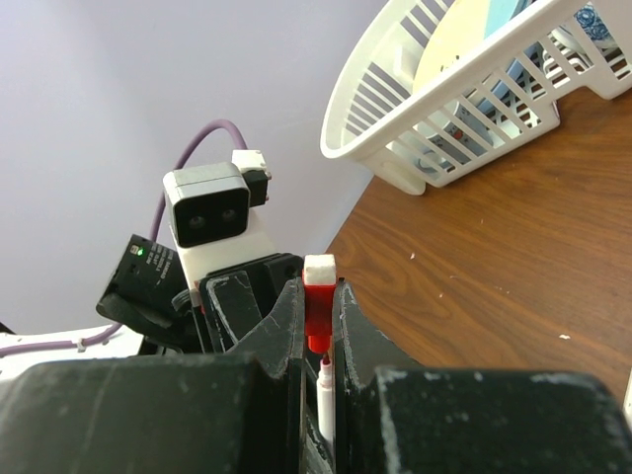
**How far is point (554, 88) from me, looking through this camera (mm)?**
roughly 384 millimeters

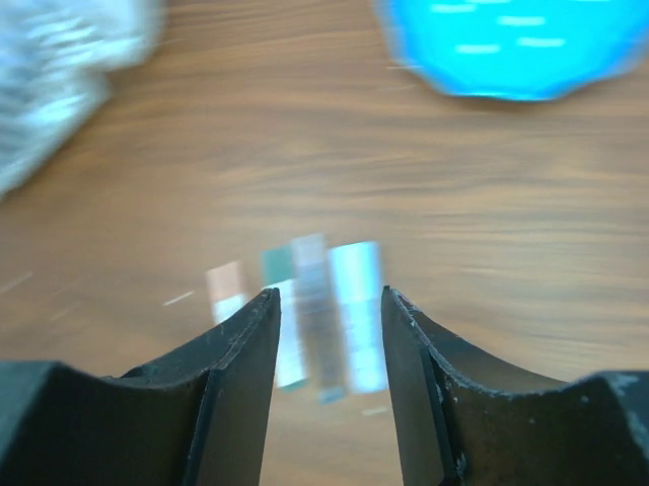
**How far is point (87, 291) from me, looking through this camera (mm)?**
roughly 413 millimeters

